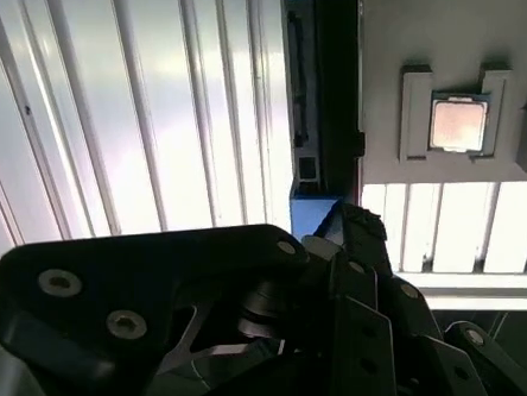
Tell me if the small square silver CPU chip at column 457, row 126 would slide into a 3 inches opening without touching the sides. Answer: Yes
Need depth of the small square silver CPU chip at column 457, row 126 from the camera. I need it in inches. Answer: 11 inches
